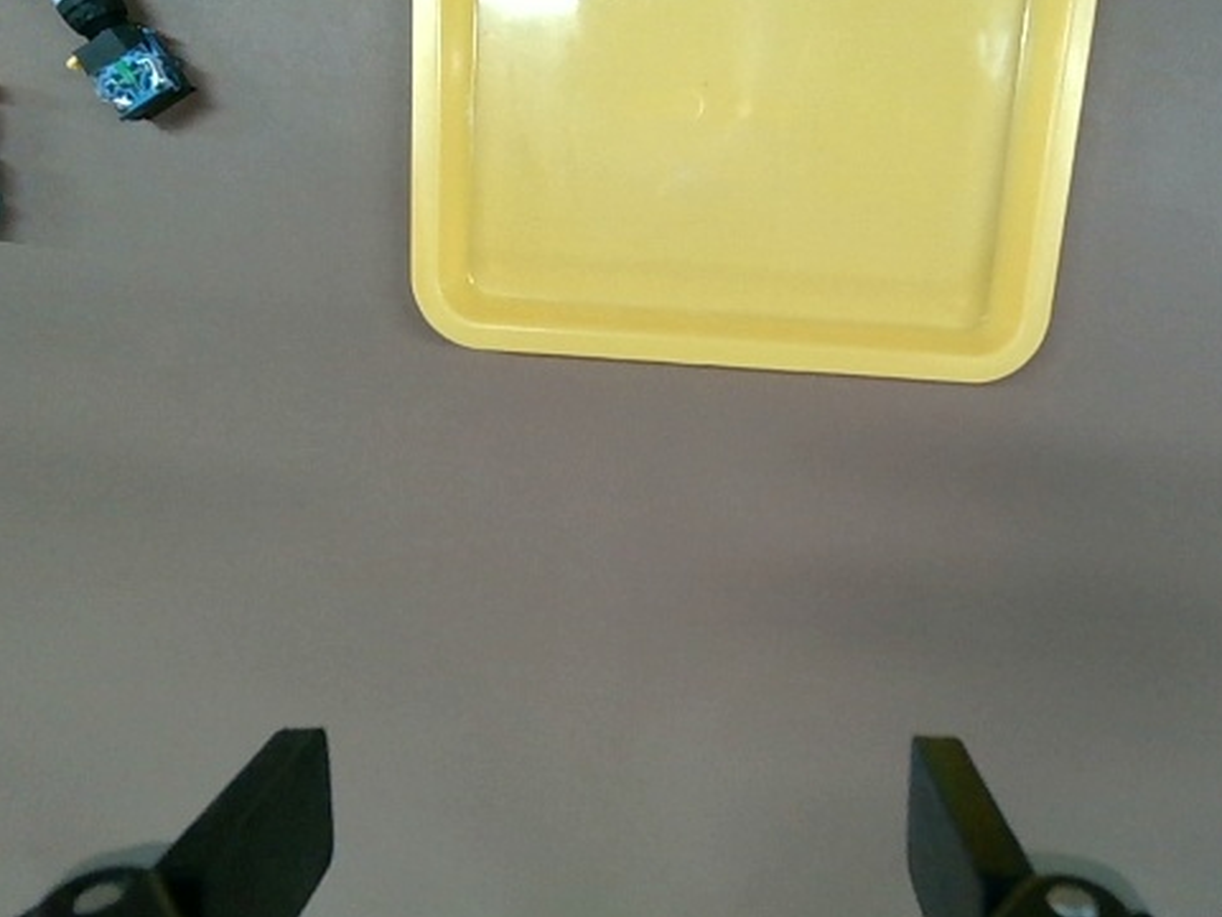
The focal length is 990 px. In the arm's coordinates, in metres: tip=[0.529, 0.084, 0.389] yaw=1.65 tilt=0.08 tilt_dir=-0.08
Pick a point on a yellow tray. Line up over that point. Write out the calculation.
Yellow tray: at (747, 87)
Spot straight below the gripper: (676, 367)
Gap right in the picture ≈ 0.040 m
Gap up in the picture ≈ 0.149 m
Picture right, in the arm's axes = (cos(yaw), sin(yaw)) = (cos(1.65), sin(1.65)) = (-0.079, 0.997)
Picture up, in the arm's axes = (-sin(yaw), cos(yaw)) = (-0.997, -0.079)
Move = gap right × picture right + gap up × picture up = 0.040 × (-0.079, 0.997) + 0.149 × (-0.997, -0.079) = (-0.152, 0.028) m
New position = tip + move = (0.529, 0.084) + (-0.152, 0.028) = (0.377, 0.112) m
Length of the move = √((-0.152)² + 0.028²) = 0.155 m
Lined up before the move (within 0.02 m)? 0.155 ≥ 0.02, so no
